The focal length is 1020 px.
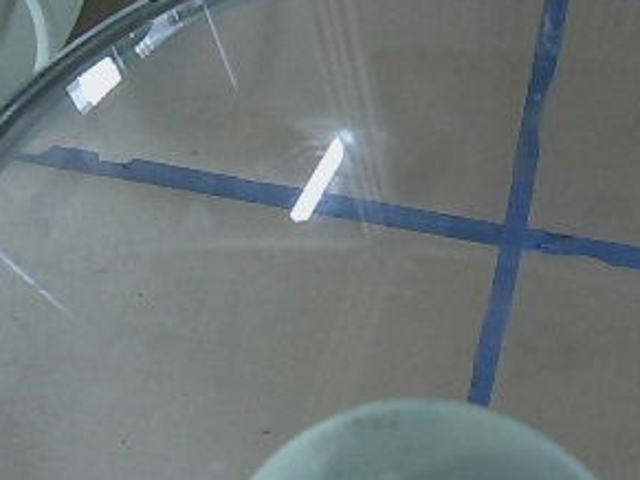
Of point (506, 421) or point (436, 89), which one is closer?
point (506, 421)

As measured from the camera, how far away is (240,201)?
1.406 feet

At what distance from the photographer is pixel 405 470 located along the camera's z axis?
0.160m

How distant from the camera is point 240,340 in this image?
457 millimetres

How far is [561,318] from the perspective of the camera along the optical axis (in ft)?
1.477

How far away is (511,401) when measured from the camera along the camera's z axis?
1.497 feet

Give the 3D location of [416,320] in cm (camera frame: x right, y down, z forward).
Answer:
(4.3, 3.6, 45.7)

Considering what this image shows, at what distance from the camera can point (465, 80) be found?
423mm

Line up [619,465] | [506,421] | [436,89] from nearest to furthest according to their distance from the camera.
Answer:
[506,421], [436,89], [619,465]

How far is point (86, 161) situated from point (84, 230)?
0.095ft

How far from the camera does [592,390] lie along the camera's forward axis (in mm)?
453

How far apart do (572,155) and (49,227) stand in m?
0.220

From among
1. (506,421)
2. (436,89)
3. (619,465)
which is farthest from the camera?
(619,465)

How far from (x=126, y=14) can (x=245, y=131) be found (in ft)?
0.555

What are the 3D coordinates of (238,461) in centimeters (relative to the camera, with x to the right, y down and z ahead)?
(-3.7, 9.9, 46.1)

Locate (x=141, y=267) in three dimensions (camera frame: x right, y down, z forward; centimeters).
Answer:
(-7.6, 1.2, 44.1)

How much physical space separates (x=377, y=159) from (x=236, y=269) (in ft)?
0.257

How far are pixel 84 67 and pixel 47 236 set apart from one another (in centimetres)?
21.5

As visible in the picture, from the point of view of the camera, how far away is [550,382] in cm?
45.4

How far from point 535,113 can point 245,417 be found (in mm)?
185

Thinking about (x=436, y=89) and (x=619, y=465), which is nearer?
(x=436, y=89)

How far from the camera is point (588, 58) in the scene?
1.365ft
